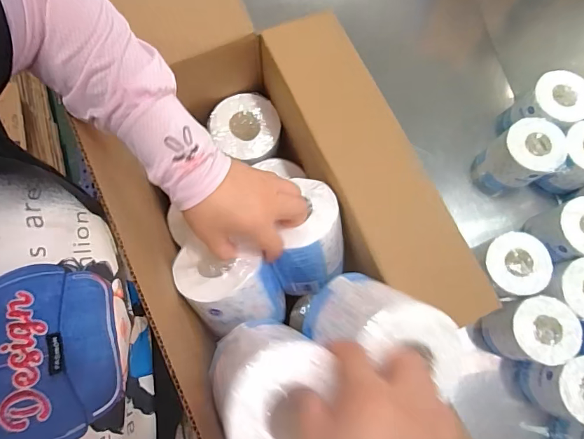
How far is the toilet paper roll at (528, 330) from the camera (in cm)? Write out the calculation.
Edge pixels: (475, 326), (582, 344)
Actual size ~ 17.8 cm
Size in pixels = sqrt((582 - 475)**2 + (344 - 326)**2) = 109 px
Focal length ~ 400 px
Distance = focal length * actual size / size in pixels = 400 * 17.8 / 109 = 65.3 cm
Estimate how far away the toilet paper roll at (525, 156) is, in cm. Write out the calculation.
Edge pixels: (471, 179), (563, 133)
Actual size ~ 18.9 cm
Size in pixels = sqrt((563 - 471)**2 + (179 - 133)**2) = 103 px
Distance = focal length * actual size / size in pixels = 400 * 18.9 / 103 = 73.4 cm
